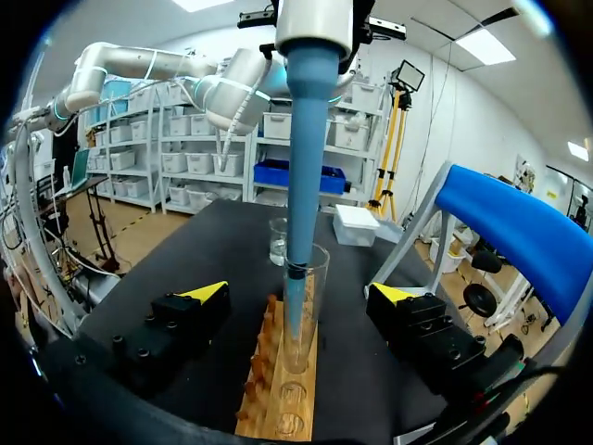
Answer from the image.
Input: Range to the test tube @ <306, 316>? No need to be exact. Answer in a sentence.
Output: The range from the camera to the test tube @ <306, 316> is 0.1 meters.
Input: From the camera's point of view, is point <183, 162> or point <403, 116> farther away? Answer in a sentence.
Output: Between point <403, 116> and point <183, 162>, the one lying at greater depth is point <183, 162>.
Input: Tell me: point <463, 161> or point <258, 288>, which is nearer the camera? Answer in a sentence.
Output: Looking at point <463, 161> and point <258, 288>, the camera sits closer to point <258, 288>.
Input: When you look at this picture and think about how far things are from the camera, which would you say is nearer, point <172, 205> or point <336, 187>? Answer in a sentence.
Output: Of point <172, 205> and point <336, 187>, the shallower in depth is point <336, 187>.
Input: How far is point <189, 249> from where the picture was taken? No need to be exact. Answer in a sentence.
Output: Looking through the camera, point <189, 249> is about 0.4 meters away.
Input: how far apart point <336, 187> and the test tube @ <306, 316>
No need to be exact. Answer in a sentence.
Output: The segment joining point <336, 187> and the test tube @ <306, 316> has a length of 1.7 meters.
